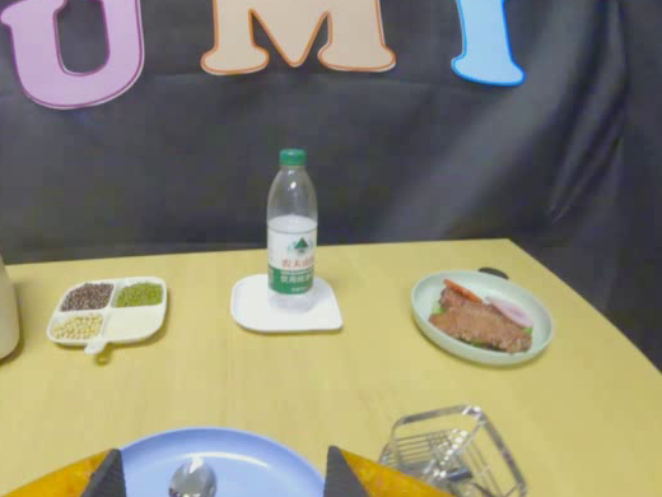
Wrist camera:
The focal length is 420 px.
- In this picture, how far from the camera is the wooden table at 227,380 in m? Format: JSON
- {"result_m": 0.390}
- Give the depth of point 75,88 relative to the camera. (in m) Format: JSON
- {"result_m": 0.553}
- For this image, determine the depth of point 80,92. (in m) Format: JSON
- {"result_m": 0.559}
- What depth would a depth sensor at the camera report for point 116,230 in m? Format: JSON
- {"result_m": 0.678}
